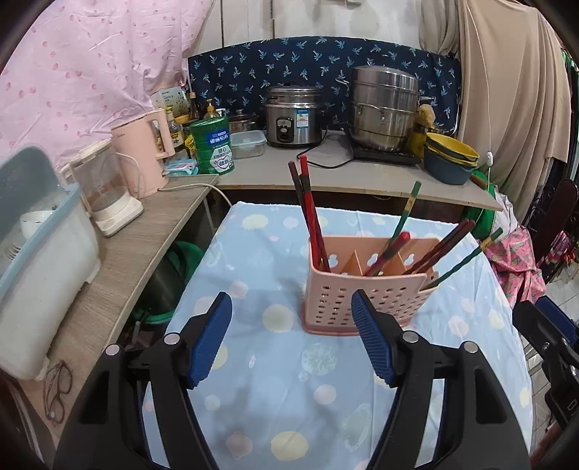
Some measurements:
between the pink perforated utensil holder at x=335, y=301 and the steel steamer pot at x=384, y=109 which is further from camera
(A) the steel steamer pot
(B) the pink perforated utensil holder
A
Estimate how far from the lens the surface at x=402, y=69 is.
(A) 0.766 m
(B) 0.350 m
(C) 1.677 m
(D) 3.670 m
A
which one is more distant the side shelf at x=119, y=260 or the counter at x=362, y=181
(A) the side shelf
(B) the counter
B
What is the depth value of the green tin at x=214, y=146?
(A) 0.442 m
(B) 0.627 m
B
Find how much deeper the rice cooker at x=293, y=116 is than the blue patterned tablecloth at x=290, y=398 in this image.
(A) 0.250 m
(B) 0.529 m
B
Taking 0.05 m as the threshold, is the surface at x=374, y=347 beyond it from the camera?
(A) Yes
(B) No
A
